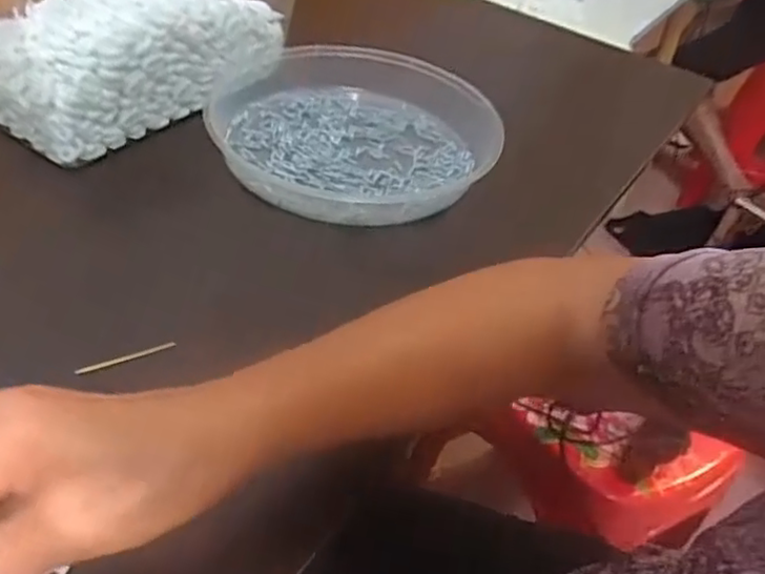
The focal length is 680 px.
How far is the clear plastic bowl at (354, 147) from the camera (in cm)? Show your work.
Edges: (203, 118), (504, 149)
Physical span ≈ 24.7 cm
Span in pixels = √((504 − 203)² + (149 − 118)²) = 303 px
Distance from the camera = focal length × physical span ÷ span in pixels = 680 × 24.7 ÷ 303 = 55.4 cm
